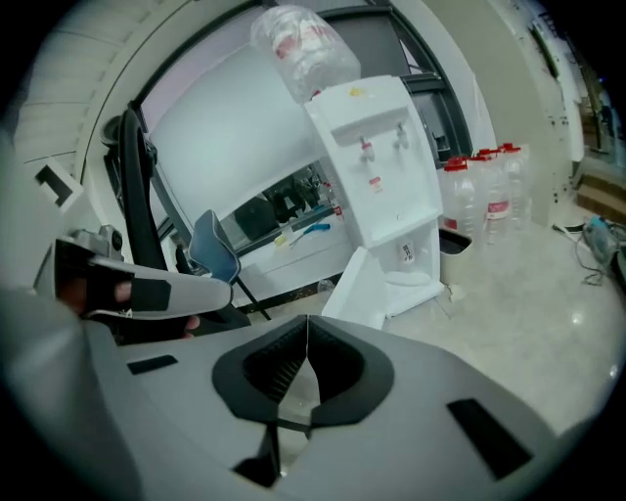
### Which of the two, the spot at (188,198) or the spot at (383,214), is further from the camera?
The spot at (188,198).

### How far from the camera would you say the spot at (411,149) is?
Approx. 329 millimetres.

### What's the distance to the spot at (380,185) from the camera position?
Approx. 386 millimetres.

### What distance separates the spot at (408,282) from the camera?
Approx. 581 millimetres.

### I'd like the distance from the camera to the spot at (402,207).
Approx. 411 millimetres.

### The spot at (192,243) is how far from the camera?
Approx. 877 millimetres.

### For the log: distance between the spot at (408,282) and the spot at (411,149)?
Approx. 530 millimetres.

